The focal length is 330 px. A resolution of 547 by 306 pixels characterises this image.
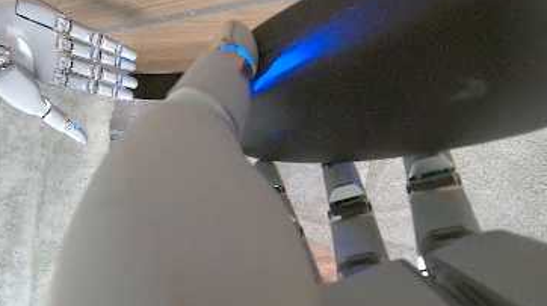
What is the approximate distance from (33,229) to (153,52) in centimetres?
56.2

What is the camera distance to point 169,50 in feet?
2.214

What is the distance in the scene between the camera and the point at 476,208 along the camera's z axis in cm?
48.6

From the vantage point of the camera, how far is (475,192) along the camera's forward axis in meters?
0.490

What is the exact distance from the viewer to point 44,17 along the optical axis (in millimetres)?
404

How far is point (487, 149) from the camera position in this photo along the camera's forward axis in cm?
49.1

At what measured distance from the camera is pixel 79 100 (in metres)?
0.895

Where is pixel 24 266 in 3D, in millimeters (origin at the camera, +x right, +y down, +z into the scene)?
(-679, 280, 780)

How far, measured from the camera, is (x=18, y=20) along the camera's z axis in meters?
0.379

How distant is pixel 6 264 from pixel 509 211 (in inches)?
40.76

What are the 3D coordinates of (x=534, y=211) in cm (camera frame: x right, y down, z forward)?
(30.1, 6.9, 46.0)

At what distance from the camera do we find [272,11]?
0.464m

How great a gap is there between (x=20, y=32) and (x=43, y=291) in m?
0.758

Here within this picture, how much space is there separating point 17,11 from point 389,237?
571 mm

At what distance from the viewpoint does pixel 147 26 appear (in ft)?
1.863

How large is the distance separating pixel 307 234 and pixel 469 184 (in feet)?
0.759

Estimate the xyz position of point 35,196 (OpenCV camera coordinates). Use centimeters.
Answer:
(-64.3, 10.4, 79.7)

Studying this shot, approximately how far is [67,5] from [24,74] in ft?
0.615
